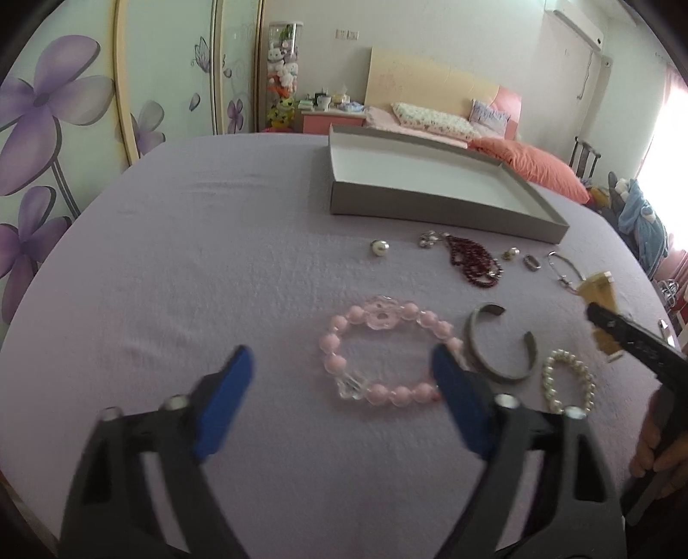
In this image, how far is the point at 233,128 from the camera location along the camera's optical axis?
1406mm

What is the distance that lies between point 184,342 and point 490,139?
5.597 ft

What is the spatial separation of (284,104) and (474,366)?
211.1cm

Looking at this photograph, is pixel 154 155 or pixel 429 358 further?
pixel 154 155

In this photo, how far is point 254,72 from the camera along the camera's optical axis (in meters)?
1.495

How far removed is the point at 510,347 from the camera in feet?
0.544

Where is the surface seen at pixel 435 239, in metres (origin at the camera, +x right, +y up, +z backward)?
(0.085, 0.038, -0.231)

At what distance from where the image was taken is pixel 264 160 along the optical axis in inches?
12.46

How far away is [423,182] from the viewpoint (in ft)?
1.040

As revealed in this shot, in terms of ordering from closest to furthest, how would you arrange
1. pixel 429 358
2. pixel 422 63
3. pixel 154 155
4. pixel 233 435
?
pixel 233 435
pixel 429 358
pixel 154 155
pixel 422 63

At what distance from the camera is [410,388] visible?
14.1cm

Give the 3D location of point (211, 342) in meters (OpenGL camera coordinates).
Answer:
(-0.080, -0.038, -0.144)

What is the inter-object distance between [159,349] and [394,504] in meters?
0.162

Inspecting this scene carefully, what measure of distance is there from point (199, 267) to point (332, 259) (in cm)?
10.4

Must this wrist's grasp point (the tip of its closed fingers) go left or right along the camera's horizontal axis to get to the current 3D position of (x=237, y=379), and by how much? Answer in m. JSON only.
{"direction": "left", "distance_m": 0.041}

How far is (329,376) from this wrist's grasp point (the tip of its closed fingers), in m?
0.023

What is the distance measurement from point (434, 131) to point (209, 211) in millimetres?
1835

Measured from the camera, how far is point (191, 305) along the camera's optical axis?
0.521 ft

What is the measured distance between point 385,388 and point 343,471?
0.167 ft

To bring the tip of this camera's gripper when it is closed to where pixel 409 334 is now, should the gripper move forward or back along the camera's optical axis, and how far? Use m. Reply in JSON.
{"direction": "forward", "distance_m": 0.036}

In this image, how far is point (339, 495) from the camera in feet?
0.320

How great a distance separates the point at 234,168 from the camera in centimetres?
29.5

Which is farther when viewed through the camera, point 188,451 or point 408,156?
point 408,156

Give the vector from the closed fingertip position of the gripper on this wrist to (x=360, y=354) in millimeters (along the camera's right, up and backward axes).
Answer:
(10, -9, -22)

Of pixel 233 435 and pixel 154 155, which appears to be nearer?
pixel 233 435

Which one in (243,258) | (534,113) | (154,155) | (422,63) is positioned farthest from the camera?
(534,113)

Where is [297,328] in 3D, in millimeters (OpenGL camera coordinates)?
(-28, -30, -160)
